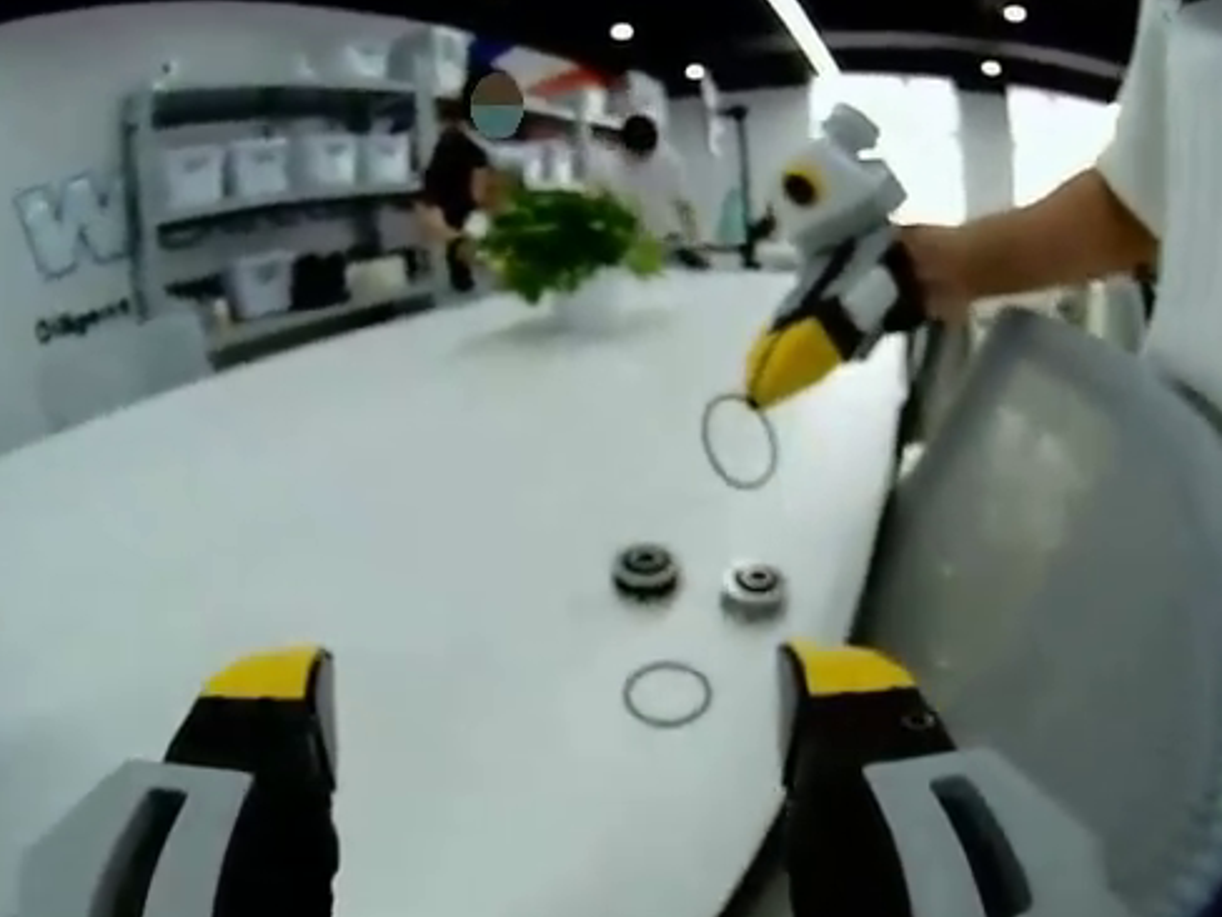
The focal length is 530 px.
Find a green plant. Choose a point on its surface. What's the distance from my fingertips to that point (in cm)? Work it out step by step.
Where the fingertips would meet: at (560, 655), depth: about 11.6 cm
Green plant: at (552, 239), depth: about 93.9 cm
Ahead = object depth - fingertip depth = 93.9 - 11.6 = 82.3 cm
Right of the fingertips: about 0.9 cm
Down from the fingertips: about -36.0 cm
Distance = sqrt(ahead^2 + right^2 + down^2) = sqrt(82.3^2 + 0.9^2 + (-36.0)^2) = 89.8 cm
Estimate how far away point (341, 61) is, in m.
2.006
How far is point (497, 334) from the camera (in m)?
1.088
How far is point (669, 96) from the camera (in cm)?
461.2
